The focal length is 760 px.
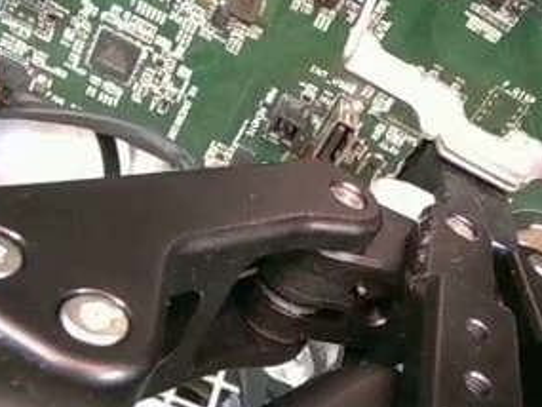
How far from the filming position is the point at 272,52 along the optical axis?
19.4cm

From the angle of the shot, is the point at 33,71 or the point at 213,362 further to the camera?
the point at 33,71

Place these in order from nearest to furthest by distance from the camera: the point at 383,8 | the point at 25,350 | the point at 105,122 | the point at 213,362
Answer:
the point at 25,350, the point at 213,362, the point at 383,8, the point at 105,122

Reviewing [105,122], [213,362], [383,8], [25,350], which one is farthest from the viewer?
[105,122]

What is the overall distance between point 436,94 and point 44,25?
99 mm

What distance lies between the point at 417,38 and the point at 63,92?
93 millimetres

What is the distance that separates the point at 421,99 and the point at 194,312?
0.358 ft

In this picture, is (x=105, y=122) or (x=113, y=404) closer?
(x=113, y=404)

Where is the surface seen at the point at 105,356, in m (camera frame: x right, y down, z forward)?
(-0.014, 0.014, 0.070)

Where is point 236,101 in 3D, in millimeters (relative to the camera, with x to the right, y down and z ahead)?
(-8, -27, 203)

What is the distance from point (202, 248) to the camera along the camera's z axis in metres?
0.091

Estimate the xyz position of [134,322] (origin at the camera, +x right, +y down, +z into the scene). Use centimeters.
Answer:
(-1.3, 1.1, 7.5)

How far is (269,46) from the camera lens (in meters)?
0.193

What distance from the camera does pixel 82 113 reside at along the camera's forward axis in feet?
0.667

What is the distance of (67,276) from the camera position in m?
0.077

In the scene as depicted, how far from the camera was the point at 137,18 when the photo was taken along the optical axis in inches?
7.68

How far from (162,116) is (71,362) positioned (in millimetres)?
145

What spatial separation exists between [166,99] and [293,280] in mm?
105

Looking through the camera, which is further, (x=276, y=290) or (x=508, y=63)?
(x=508, y=63)

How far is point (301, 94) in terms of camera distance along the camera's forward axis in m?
0.198

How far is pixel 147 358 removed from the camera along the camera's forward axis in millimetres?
72

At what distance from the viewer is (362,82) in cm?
19.1

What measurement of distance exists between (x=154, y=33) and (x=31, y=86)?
0.123 ft
